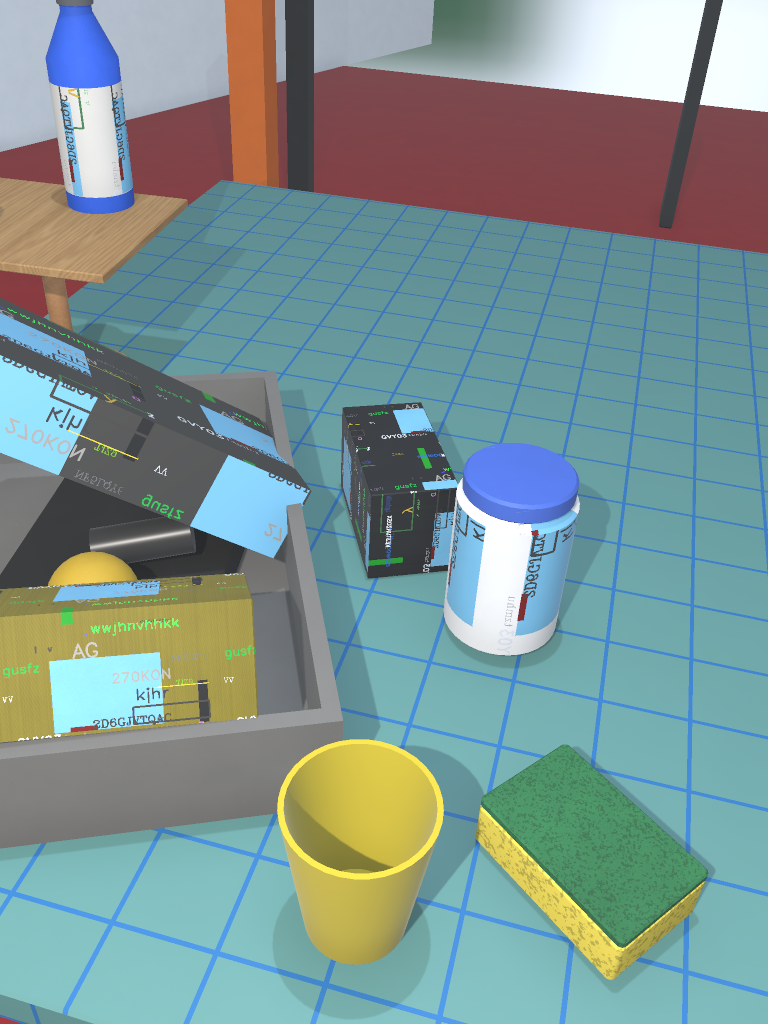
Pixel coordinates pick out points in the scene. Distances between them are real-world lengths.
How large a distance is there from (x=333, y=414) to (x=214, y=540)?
0.25 metres

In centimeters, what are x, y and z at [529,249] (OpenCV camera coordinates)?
(19.5, -35.2, 129.7)

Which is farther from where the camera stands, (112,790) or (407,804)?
(112,790)

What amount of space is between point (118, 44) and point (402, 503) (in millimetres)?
3568

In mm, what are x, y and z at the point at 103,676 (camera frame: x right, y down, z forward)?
(-148, 87, 511)

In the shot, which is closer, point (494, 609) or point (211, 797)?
point (211, 797)

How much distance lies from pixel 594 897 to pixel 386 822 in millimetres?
113

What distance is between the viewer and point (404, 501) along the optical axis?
70.4cm

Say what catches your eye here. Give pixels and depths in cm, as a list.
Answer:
- box (397, 489): 70.2 cm
- jar (510, 547): 61.8 cm

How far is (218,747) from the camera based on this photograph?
1.727ft

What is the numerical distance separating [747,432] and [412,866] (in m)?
0.65

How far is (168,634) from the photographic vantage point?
0.52 m

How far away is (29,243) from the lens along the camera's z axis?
82.3cm

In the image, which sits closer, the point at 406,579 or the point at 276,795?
the point at 276,795

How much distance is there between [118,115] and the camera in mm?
851

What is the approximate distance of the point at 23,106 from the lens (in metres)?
3.43

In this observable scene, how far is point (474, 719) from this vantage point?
635 mm

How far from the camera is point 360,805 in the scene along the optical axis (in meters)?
0.52
